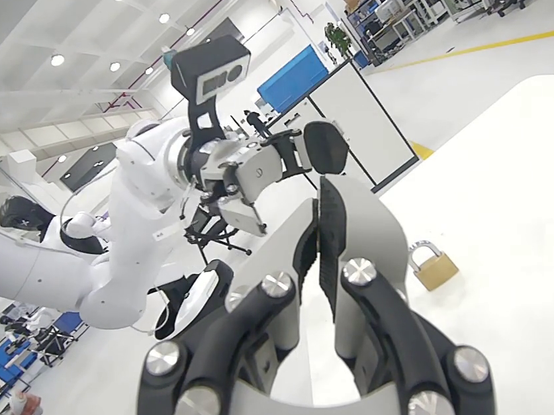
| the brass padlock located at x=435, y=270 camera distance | 36.9 cm |
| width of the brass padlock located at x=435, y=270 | 4.1 cm |
